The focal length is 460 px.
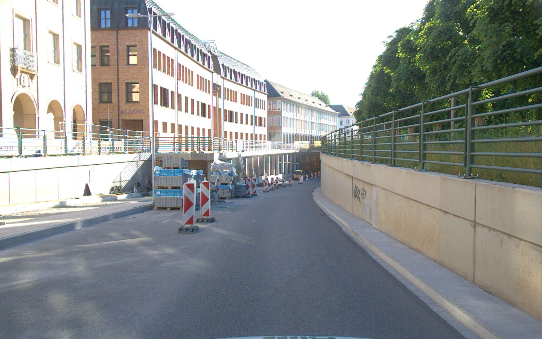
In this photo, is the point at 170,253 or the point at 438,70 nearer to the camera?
the point at 170,253

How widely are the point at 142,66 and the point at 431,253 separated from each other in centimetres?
4570

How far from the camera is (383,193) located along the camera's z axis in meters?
10.7

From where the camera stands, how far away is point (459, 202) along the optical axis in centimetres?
632

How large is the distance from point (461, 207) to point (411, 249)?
2.18m

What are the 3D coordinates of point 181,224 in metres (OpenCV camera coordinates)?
(-2.72, 1.58, 13.15)

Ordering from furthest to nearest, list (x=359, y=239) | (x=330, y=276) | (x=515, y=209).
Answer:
(x=359, y=239)
(x=330, y=276)
(x=515, y=209)

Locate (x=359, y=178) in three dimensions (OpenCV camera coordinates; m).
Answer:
(2.58, 0.33, 14.00)

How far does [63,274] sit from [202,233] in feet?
16.1

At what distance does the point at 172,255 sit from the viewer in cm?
823

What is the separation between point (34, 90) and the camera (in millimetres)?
28979

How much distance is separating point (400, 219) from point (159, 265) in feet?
15.8

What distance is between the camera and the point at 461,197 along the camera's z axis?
20.4ft

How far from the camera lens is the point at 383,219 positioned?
35.3ft

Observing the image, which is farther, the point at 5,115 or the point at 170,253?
the point at 5,115

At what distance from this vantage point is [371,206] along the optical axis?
12.5 m

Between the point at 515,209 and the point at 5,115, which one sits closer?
the point at 515,209

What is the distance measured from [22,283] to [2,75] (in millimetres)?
24107

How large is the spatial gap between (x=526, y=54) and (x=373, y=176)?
8275mm

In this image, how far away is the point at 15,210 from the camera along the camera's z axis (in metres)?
17.9

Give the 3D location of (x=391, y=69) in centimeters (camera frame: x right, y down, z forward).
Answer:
(908, -722, 3570)

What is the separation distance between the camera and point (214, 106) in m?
76.6

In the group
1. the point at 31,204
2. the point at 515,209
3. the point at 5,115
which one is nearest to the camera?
the point at 515,209
